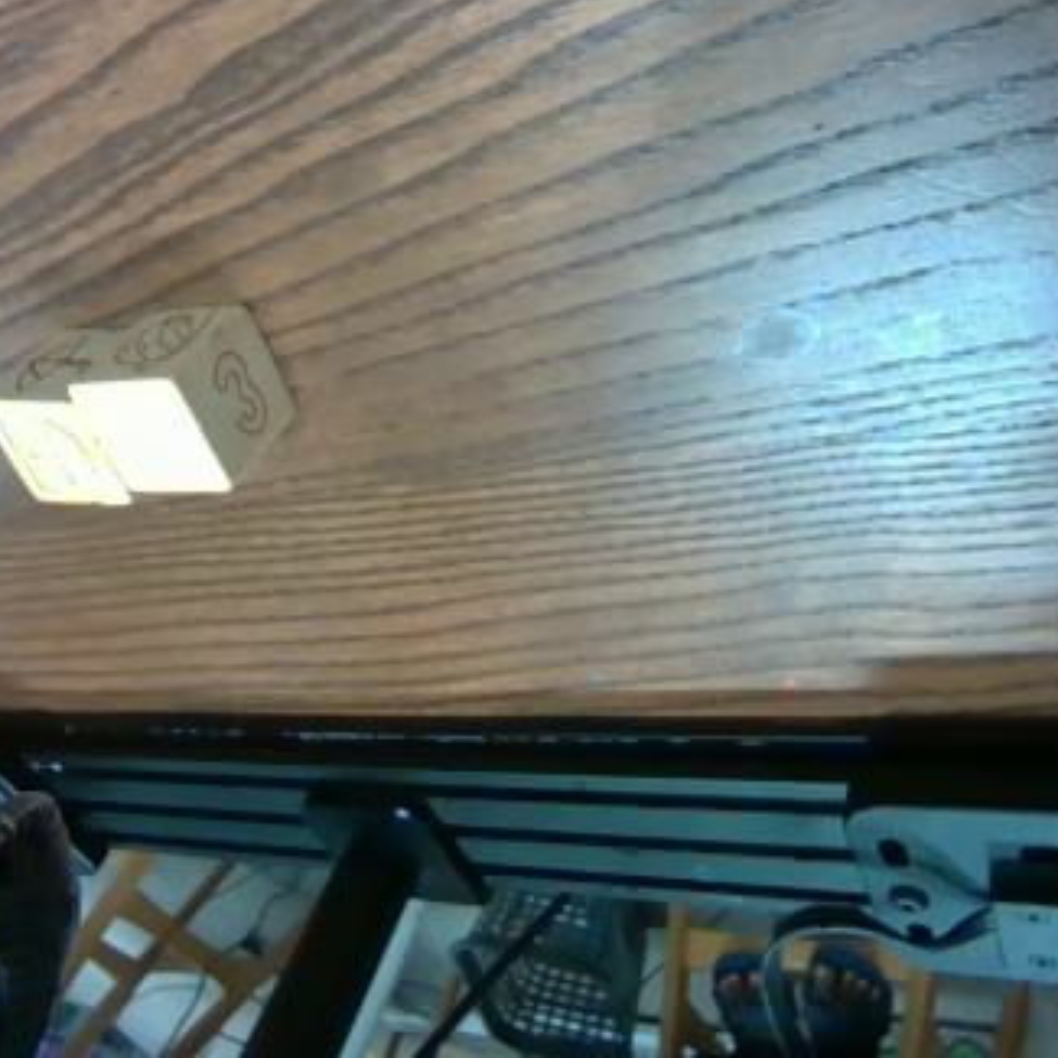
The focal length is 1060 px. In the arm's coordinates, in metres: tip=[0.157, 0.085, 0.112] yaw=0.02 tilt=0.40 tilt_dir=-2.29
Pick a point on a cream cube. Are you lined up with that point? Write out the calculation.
Cream cube: at (183, 405)
Where the gripper would land: (775, 222)
Gap right in the image ~ -0.111 m
Gap up in the image ~ -0.044 m
Image right, in the arm's axes = (cos(yaw), sin(yaw)) = (cos(0.02), sin(0.02)) = (1.000, 0.020)
Image up, in the arm's axes = (-sin(yaw), cos(yaw)) = (-0.020, 1.000)
Move = gap right * image right + gap up * image up = -0.111 * (1.000, 0.020) + (-0.044) * (-0.020, 1.000) = (-0.110, -0.046) m
Goal = tip + move = (0.157, 0.085) + (-0.110, -0.046) = (0.047, 0.039) m
Distance to move = sqrt((-0.110)**2 + (-0.046)**2) = 0.119 m
Lined up (within 0.02 m)? 0.119 >= 0.02, so no
